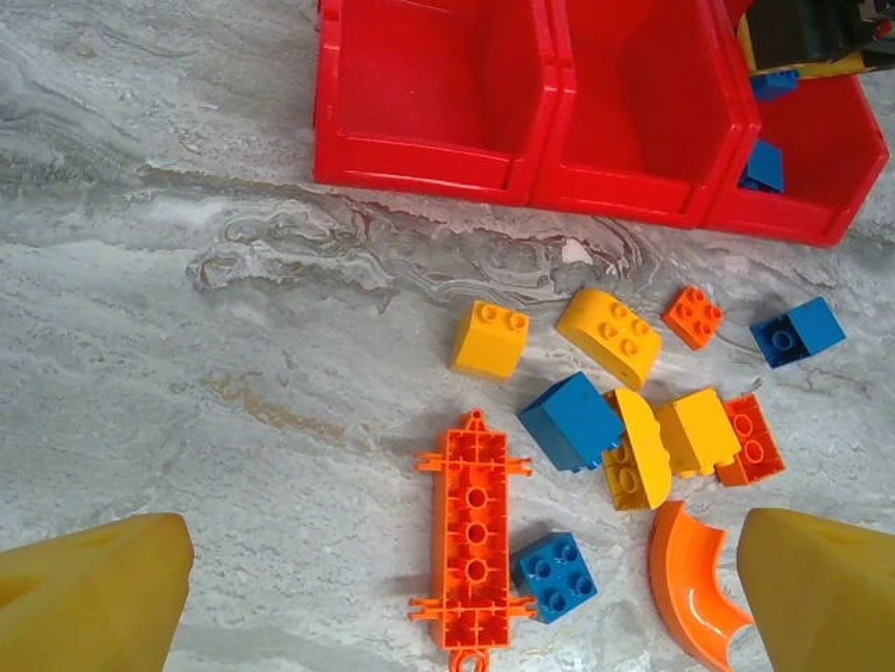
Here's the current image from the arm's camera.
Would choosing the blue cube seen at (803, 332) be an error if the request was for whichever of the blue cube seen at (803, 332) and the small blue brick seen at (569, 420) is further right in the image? no
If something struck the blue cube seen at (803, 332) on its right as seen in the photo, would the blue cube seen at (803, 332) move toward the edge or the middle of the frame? the middle
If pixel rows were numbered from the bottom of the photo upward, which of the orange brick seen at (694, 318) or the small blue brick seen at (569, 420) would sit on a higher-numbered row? the orange brick
